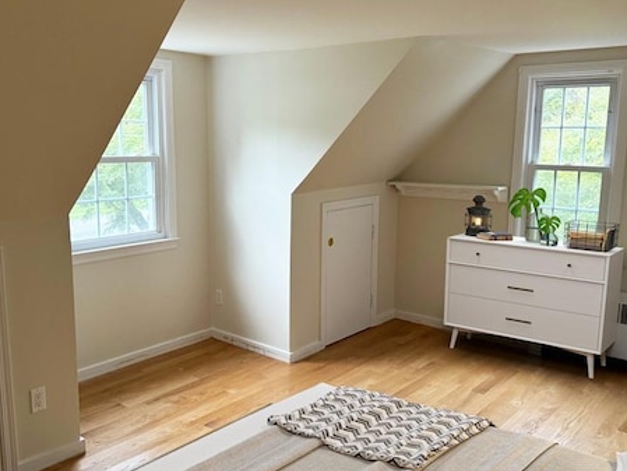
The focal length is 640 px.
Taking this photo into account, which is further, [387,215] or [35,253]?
[387,215]

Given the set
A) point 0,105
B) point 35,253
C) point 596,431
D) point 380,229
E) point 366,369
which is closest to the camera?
point 0,105

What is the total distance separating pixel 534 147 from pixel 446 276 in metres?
1.13

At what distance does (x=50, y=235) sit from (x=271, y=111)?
186 cm

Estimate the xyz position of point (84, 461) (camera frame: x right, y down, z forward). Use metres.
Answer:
(-1.13, 1.11, 3.09)

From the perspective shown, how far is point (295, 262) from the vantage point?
443 cm

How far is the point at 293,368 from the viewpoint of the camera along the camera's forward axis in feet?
14.4

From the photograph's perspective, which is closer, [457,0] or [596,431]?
[457,0]

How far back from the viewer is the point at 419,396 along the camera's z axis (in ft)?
12.9

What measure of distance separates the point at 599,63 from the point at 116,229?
11.1 feet

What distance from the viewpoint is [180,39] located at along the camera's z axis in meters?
3.75

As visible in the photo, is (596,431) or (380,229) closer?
(596,431)

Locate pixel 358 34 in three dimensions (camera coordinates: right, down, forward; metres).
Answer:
(0.24, -1.09, 3.48)

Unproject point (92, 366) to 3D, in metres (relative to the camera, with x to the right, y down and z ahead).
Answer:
(-1.44, 0.85, 4.10)

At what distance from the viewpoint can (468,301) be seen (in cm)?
468

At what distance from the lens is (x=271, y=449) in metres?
2.19

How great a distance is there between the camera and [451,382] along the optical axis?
418 cm

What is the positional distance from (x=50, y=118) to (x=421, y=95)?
2476mm

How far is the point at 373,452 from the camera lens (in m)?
2.14

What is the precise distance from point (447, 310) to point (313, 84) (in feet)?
6.39

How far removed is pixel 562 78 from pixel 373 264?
6.38 feet

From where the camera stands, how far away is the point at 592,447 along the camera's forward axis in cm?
331

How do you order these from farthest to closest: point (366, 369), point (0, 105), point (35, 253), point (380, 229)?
point (380, 229), point (366, 369), point (35, 253), point (0, 105)
